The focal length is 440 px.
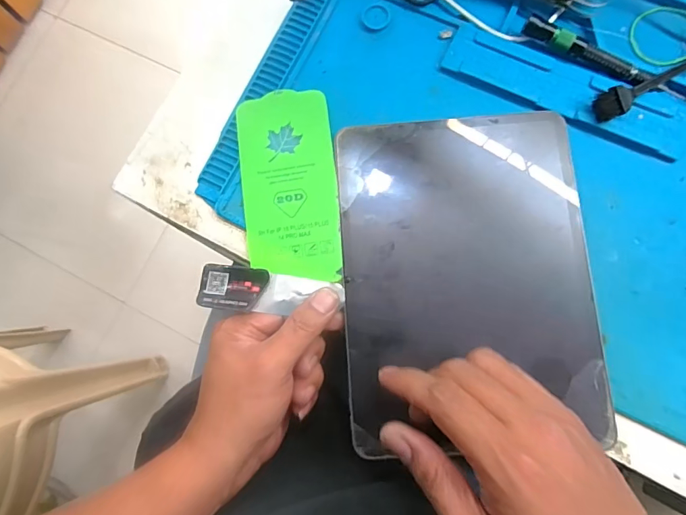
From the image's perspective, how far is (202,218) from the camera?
348 millimetres

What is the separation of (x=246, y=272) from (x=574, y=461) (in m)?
0.233

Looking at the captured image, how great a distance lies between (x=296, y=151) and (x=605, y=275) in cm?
24.7

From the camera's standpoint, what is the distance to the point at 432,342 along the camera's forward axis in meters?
0.318

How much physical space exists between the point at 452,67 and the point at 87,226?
41.35 inches

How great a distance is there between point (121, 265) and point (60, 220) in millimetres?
224

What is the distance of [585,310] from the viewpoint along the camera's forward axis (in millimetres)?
321

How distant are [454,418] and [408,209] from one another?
0.528 feet

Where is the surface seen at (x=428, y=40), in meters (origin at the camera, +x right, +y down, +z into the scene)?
(0.069, -0.177, 0.363)

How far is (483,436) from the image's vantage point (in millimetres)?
214

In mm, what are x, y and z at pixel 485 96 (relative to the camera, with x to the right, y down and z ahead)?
(112, -128, 356)

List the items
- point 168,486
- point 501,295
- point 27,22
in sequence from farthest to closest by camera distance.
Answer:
point 27,22
point 501,295
point 168,486

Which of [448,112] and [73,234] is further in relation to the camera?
[73,234]

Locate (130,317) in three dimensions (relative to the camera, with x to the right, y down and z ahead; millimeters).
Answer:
(-526, 147, 1061)

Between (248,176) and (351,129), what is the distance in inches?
3.52

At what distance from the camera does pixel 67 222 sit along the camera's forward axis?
3.641ft

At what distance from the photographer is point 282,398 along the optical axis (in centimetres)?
29.9

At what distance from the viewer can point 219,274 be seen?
0.335 meters

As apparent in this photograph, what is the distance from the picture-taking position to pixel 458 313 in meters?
0.320

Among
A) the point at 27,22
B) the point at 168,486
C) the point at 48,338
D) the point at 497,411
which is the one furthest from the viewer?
the point at 27,22

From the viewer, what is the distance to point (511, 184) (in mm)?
338

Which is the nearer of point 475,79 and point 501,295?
point 501,295

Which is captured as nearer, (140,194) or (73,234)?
(140,194)
